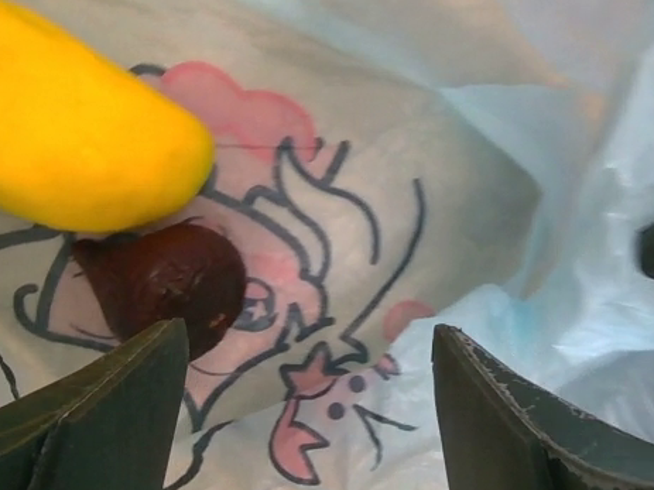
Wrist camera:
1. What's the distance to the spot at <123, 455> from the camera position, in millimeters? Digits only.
104
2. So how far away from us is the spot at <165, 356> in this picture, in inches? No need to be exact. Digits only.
5
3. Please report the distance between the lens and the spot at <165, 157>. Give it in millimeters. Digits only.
188
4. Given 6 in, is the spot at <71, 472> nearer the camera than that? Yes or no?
yes
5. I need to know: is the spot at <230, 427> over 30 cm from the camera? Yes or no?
no
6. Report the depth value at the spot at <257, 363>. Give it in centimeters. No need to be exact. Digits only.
25
